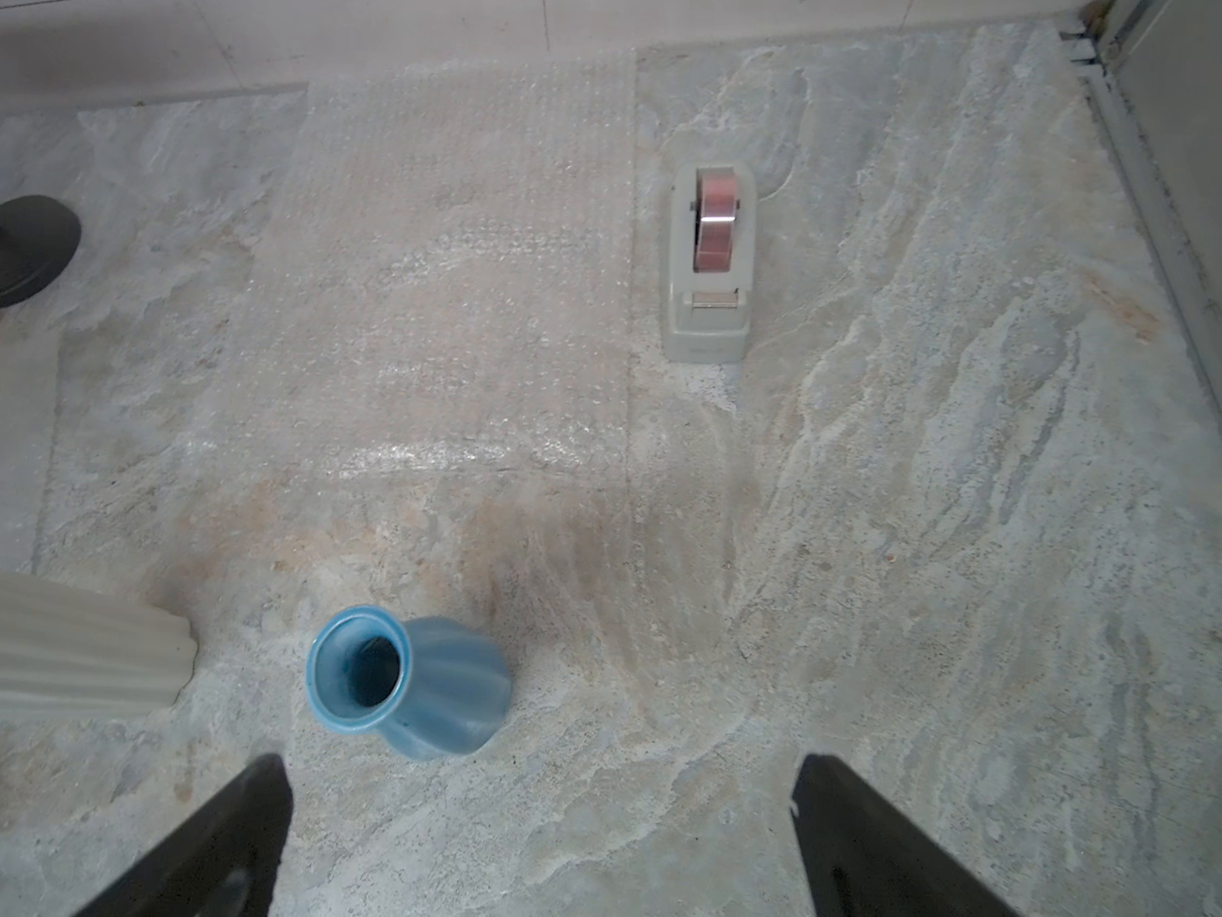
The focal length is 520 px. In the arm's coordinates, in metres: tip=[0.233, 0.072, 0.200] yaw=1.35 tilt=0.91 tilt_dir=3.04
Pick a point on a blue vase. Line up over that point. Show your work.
Blue vase: at (412, 679)
Where the gripper would land: (602, 752)
Error right in the image ≈ -0.062 m
Error up in the image ≈ 0.023 m
Image right, in the arm's axes = (cos(yaw), sin(yaw)) = (cos(1.35), sin(1.35)) = (0.219, 0.976)
Image up, in the arm's axes = (-sin(yaw), cos(yaw)) = (-0.976, 0.219)
Move = error right × image right + error up × image up = -0.062 × (0.219, 0.976) + 0.023 × (-0.976, 0.219) = (-0.036, -0.055) m
Target = tip + move = (0.233, 0.072) + (-0.036, -0.055) = (0.197, 0.017) m
Distance to move = √((-0.036)² + (-0.055)²) = 0.066 m
Lined up already (within 0.02 m)? 0.066 ≥ 0.02, so no
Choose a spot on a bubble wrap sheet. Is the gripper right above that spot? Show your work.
Bubble wrap sheet: at (433, 323)
Where the gripper would land: (602, 752)
Error right in the image ≈ -0.115 m
Error up in the image ≈ 0.264 m
Image right, in the arm's axes = (cos(yaw), sin(yaw)) = (cos(1.35), sin(1.35)) = (0.219, 0.976)
Image up, in the arm's axes = (-sin(yaw), cos(yaw)) = (-0.976, 0.219)
Move = error right × image right + error up × image up = -0.115 × (0.219, 0.976) + 0.264 × (-0.976, 0.219) = (-0.283, -0.054) m
Target = tip + move = (0.233, 0.072) + (-0.283, -0.054) = (-0.050, 0.018) m
Distance to move = √((-0.283)² + (-0.054)²) = 0.288 m
Lined up (within 0.02 m)? 0.288 ≥ 0.02, so no
